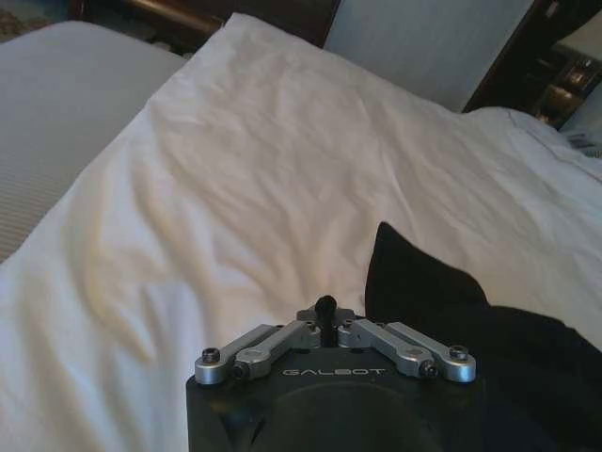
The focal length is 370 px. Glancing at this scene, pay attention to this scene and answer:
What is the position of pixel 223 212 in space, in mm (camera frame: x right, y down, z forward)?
(-83, -18, 393)

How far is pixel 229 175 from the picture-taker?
0.45 meters

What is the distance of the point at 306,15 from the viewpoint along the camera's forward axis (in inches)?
99.38

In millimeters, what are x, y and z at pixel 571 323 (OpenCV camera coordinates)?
(379, 132, 515)

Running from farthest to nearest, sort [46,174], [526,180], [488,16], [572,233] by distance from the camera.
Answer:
[488,16]
[526,180]
[572,233]
[46,174]

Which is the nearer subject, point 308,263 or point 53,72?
point 308,263

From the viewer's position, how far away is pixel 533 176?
3.441ft

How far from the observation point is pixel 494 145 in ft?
3.99

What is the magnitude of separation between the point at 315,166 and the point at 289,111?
0.675ft

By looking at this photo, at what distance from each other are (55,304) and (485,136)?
4.661ft

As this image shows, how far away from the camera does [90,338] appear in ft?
0.75

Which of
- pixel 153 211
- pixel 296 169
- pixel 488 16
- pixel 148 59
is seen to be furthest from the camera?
pixel 488 16

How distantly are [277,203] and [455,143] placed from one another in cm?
76.2

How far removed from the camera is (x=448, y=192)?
2.326 ft

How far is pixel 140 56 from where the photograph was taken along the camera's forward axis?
1.15 metres

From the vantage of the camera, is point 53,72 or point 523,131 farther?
point 523,131

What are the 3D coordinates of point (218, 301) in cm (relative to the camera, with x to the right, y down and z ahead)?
(-6.9, 6.0, 30.8)

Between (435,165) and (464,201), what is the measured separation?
0.444 feet

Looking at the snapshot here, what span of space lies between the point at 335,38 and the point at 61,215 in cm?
315.0

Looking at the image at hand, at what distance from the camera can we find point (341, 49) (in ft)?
10.07

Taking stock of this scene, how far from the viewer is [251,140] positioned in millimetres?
548

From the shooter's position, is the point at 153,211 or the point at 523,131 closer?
the point at 153,211

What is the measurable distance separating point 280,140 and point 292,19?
7.671 ft
